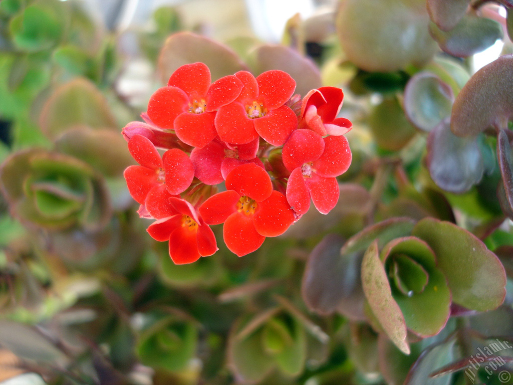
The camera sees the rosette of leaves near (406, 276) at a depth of 0.139 m.
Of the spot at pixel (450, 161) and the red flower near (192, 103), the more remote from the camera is the spot at pixel (450, 161).
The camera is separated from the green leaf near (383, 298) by 0.120 m.
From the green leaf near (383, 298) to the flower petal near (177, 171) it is 0.053 m.
